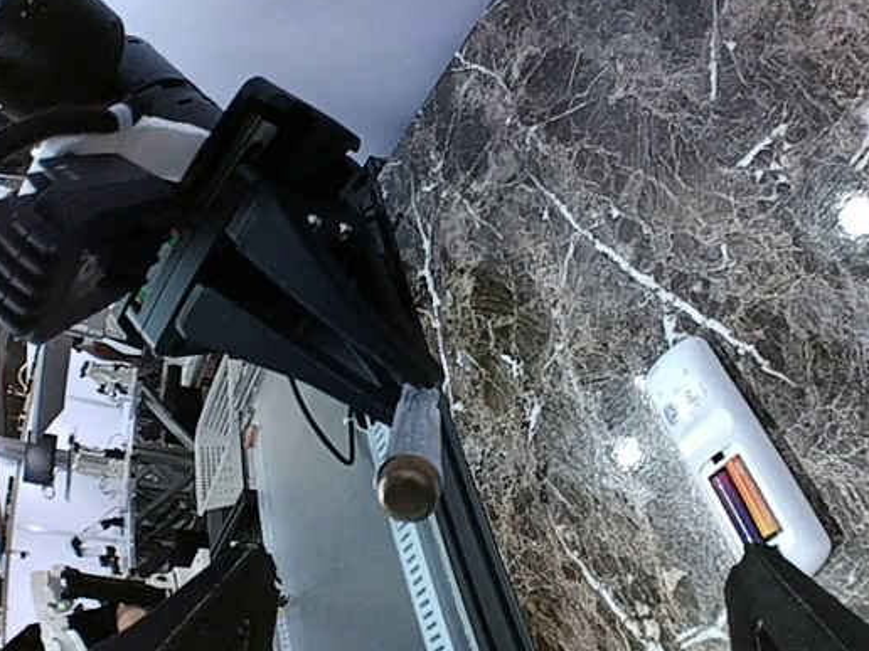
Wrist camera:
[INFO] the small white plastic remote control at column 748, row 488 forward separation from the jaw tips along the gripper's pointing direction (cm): 12.0
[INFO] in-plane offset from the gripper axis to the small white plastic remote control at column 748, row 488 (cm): right: 11.6 and down: 10.4
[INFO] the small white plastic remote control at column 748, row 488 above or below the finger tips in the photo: above
